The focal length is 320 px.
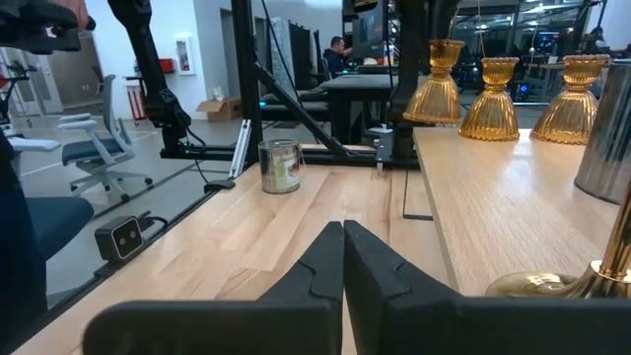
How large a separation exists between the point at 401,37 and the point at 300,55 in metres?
5.137

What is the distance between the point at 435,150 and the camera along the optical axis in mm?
352

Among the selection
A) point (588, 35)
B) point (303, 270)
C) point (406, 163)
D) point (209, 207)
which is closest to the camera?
point (303, 270)

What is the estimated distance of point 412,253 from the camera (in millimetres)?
422

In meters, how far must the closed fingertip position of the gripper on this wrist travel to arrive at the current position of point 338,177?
0.589

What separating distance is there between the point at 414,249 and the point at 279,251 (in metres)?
0.182

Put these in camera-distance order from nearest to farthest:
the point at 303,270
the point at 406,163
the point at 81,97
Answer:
the point at 303,270
the point at 406,163
the point at 81,97

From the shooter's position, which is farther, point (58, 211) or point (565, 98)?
point (58, 211)

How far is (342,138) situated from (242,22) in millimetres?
647

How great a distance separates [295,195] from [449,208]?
1.355 ft

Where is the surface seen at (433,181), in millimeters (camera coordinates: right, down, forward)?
(100, 2, 267)

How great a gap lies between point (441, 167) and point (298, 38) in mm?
5590

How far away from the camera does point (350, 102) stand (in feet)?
3.969

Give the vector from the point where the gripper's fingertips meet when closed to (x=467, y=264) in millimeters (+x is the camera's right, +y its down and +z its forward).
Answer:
(68, 25, 53)

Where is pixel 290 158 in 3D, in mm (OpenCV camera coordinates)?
(-43, -39, 605)

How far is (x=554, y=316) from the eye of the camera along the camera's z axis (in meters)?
0.034

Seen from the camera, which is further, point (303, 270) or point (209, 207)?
point (209, 207)

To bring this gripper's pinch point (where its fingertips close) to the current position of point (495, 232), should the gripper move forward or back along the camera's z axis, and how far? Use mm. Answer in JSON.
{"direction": "forward", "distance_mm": 80}

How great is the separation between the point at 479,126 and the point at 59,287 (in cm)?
211.3

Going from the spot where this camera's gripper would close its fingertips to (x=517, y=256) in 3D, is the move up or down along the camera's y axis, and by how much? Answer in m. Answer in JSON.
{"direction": "down", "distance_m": 0.022}

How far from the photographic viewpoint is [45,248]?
43.00 inches

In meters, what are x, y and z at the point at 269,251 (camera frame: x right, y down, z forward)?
(-0.060, 0.099, 0.435)

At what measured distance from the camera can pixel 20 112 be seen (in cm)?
493.1

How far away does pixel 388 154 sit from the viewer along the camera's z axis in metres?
0.753

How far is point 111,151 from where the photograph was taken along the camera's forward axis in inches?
106.14

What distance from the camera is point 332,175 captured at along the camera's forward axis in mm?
711

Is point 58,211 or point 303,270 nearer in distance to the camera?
point 303,270
